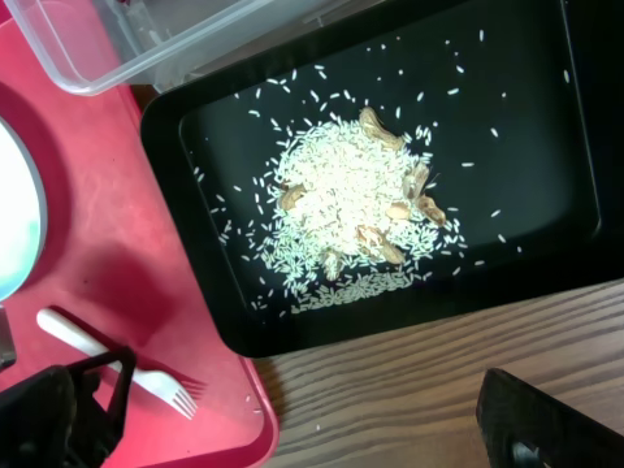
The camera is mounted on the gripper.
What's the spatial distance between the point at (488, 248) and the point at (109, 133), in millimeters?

278 millimeters.

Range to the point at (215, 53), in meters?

0.244 meters.

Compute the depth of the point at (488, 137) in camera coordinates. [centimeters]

27.3 centimeters.

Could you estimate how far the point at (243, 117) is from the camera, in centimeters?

28.3 centimeters.

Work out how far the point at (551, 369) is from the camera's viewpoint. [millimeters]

313 millimeters.

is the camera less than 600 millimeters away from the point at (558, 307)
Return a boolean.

True

